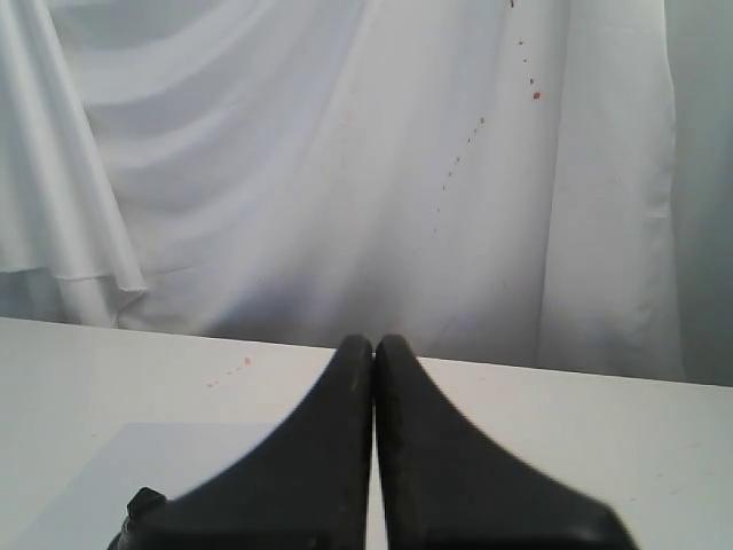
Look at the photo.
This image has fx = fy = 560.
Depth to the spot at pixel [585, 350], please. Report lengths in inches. About 33.1 in.
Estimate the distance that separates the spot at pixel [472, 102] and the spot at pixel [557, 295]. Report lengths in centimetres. About 30.8 cm.
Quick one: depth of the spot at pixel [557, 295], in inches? About 33.0 in.
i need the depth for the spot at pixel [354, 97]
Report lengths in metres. About 0.849 m.
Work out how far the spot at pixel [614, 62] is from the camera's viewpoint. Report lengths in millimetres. About 703 mm.
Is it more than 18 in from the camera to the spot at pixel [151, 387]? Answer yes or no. Yes.
